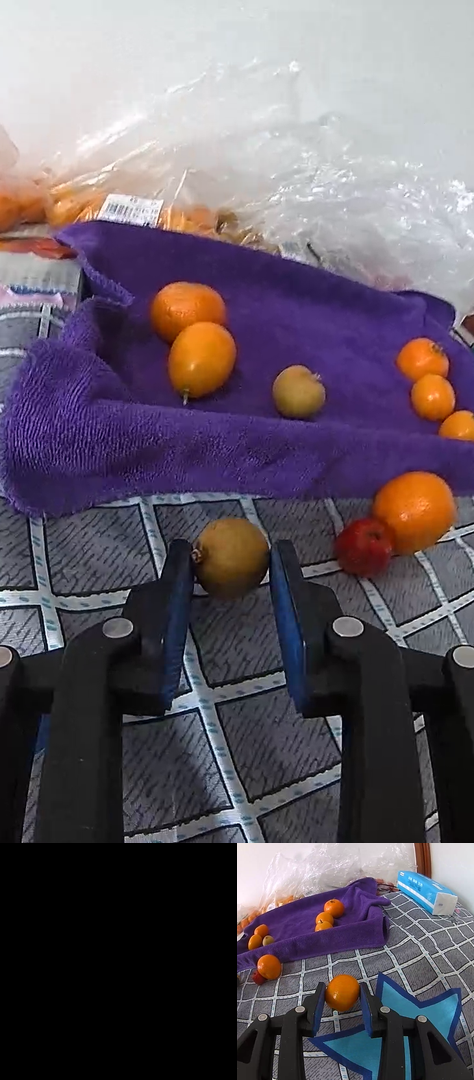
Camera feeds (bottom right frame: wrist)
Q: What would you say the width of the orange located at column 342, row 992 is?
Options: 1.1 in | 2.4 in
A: 1.1 in
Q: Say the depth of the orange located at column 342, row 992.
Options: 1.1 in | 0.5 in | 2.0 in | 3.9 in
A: 3.9 in
